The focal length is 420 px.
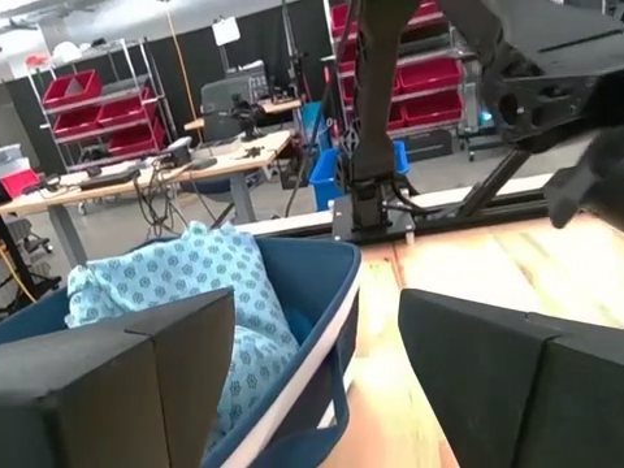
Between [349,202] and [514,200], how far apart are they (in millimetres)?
268

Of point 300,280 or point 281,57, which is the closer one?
point 300,280

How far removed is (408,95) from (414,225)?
322.8cm

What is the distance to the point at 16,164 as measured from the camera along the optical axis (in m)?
2.255

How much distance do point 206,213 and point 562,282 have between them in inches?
93.05

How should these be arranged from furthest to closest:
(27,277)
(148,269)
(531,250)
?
(27,277), (531,250), (148,269)

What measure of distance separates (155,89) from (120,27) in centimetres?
66.4

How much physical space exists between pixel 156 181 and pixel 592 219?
172.7cm

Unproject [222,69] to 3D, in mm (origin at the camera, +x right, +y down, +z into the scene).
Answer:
(-788, -1444, 3655)

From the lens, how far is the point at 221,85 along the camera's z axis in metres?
2.597

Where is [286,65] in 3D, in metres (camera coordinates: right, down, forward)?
(-0.222, -1.426, 3.568)

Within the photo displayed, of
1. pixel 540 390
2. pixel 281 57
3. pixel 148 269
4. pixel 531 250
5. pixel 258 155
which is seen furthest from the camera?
pixel 281 57

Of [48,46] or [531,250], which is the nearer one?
[531,250]

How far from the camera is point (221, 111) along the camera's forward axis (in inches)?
98.45

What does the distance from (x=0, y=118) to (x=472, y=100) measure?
4.231 m

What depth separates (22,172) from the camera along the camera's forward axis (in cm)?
228.0

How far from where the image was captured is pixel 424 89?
3601mm

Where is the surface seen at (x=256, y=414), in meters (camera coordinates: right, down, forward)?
(-0.028, 0.090, 0.208)

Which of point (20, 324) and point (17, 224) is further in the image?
point (17, 224)

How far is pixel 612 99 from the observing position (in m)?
0.185

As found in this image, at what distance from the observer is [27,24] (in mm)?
3708

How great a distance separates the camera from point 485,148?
346.9 centimetres

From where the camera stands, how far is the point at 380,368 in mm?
408
